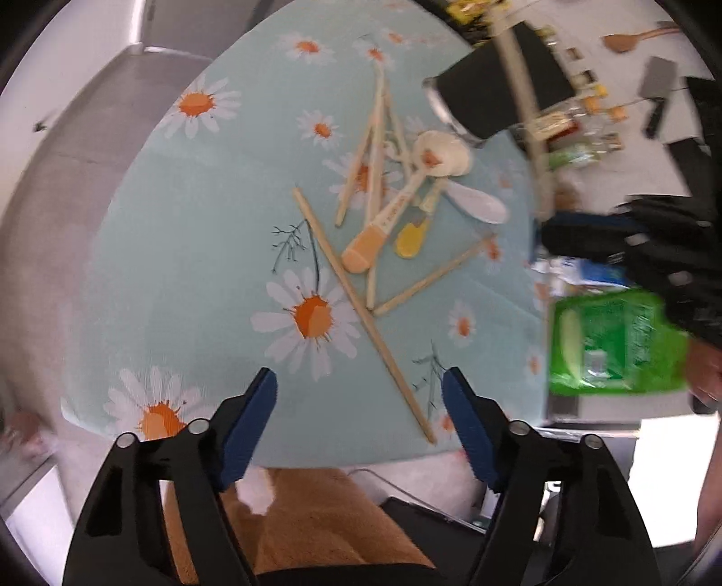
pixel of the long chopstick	362,312
